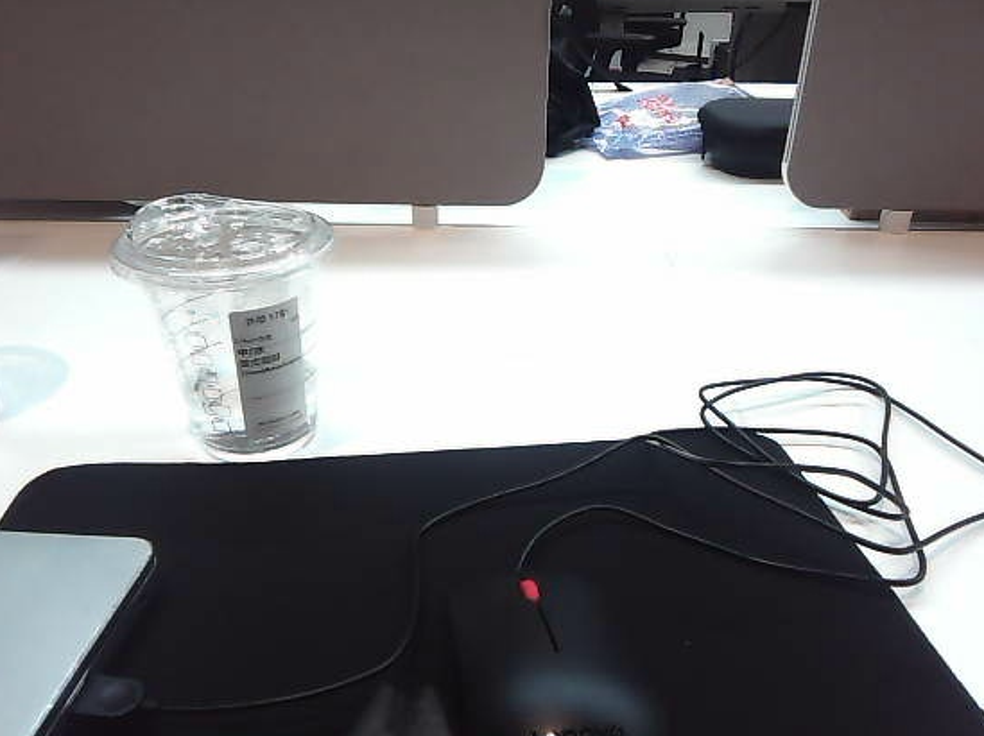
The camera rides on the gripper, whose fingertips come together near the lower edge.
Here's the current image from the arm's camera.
What distance lies between the laptop at pixel (x=13, y=611) and the tips of the gripper?
=> 242 mm
Give the depth of the black mouse at pixel (x=561, y=731) relative to the camera.
=> 233 mm
What vertical jog, in the gripper frame, puts the fingertips in line with the black mouse at pixel (x=561, y=731)?
=> 119 mm down
